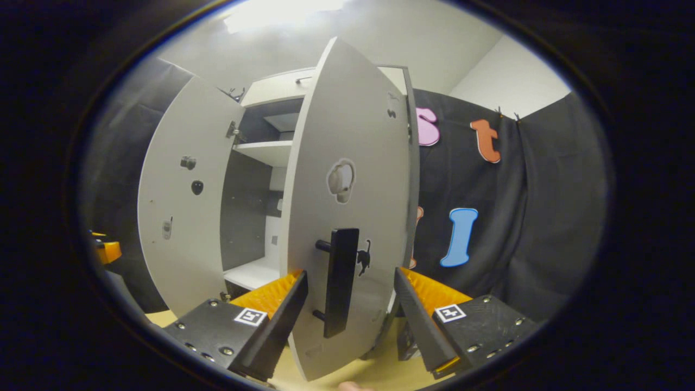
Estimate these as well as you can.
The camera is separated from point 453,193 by 24.5 in.
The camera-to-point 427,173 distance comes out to 25.4 in.
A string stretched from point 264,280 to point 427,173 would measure 28.9 in.
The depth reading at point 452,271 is 24.4 in.
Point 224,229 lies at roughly 16.3 in from the camera.
